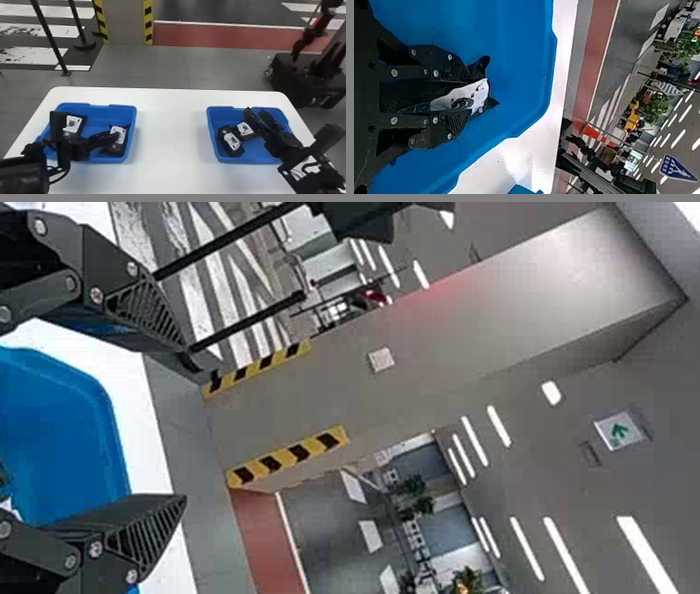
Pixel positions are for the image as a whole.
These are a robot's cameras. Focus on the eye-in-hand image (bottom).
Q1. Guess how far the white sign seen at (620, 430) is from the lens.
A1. Approximately 2.793 m.

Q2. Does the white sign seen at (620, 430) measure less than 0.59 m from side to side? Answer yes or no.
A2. Yes.

